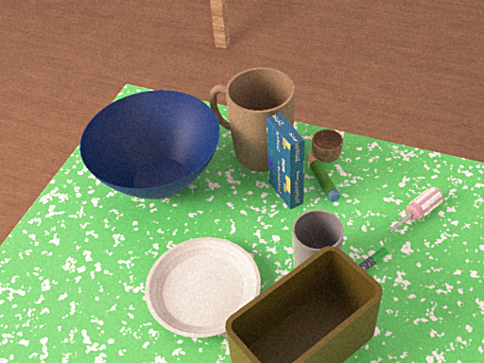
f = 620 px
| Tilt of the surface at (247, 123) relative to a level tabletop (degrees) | 89 |
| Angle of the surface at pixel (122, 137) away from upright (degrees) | 35 |
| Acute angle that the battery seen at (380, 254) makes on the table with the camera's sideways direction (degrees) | 37 |
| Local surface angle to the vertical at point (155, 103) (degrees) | 26 |
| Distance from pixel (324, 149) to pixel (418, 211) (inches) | 6 |
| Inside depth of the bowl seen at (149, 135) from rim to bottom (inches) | 3 |
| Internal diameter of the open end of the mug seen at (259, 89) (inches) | 3 |
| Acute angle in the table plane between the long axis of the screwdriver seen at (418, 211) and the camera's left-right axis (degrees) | 40 |
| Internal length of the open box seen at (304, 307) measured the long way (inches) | 5 |
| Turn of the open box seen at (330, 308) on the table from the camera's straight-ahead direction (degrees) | 56 |
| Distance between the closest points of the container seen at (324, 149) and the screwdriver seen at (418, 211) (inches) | 5 |
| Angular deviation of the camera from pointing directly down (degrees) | 42 |
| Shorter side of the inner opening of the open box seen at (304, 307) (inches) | 3 |
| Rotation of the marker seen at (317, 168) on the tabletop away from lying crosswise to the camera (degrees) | 71 |
